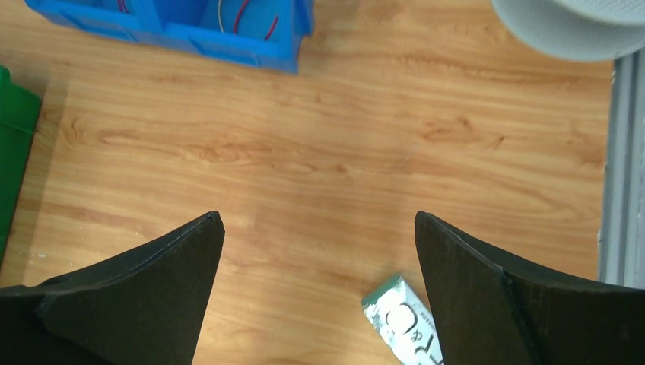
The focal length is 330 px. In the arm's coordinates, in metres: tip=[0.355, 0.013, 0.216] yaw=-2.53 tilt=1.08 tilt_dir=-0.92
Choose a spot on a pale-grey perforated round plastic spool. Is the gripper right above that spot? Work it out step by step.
Pale-grey perforated round plastic spool: at (574, 36)
Where the gripper would land: (329, 235)
Gap right in the image ≈ 0.267 m
Gap up in the image ≈ 0.207 m
Image right, in the arm's axes = (cos(yaw), sin(yaw)) = (cos(-2.53), sin(-2.53)) = (-0.819, -0.574)
Image up, in the arm's axes = (-sin(yaw), cos(yaw)) = (0.574, -0.819)
Move = gap right × image right + gap up × image up = 0.267 × (-0.819, -0.574) + 0.207 × (0.574, -0.819) = (-0.100, -0.323) m
Target = tip + move = (0.355, 0.013) + (-0.100, -0.323) = (0.255, -0.310) m
Distance to move = √((-0.100)² + (-0.323)²) = 0.338 m
Lined up (within 0.02 m)? 0.338 ≥ 0.02, so no
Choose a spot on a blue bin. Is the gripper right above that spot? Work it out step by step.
Blue bin: at (176, 24)
Where the gripper would land: (329, 235)
Gap right in the image ≈ -0.151 m
Gap up in the image ≈ 0.212 m
Image right, in the arm's axes = (cos(yaw), sin(yaw)) = (cos(-2.53), sin(-2.53)) = (-0.819, -0.574)
Image up, in the arm's axes = (-sin(yaw), cos(yaw)) = (0.574, -0.819)
Move = gap right × image right + gap up × image up = -0.151 × (-0.819, -0.574) + 0.212 × (0.574, -0.819) = (0.245, -0.087) m
Target = tip + move = (0.355, 0.013) + (0.245, -0.087) = (0.600, -0.074) m
Distance to move = √(0.245² + (-0.087)²) = 0.260 m
Lined up (within 0.02 m)? 0.260 ≥ 0.02, so no
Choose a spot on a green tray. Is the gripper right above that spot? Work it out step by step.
Green tray: at (19, 100)
Where the gripper would land: (329, 235)
Gap right in the image ≈ -0.350 m
Gap up in the image ≈ 0.153 m
Image right, in the arm's axes = (cos(yaw), sin(yaw)) = (cos(-2.53), sin(-2.53)) = (-0.819, -0.574)
Image up, in the arm's axes = (-sin(yaw), cos(yaw)) = (0.574, -0.819)
Move = gap right × image right + gap up × image up = -0.350 × (-0.819, -0.574) + 0.153 × (0.574, -0.819) = (0.374, 0.076) m
Target = tip + move = (0.355, 0.013) + (0.374, 0.076) = (0.729, 0.089) m
Distance to move = √(0.374² + 0.076²) = 0.382 m
Lined up (within 0.02 m)? 0.382 ≥ 0.02, so no
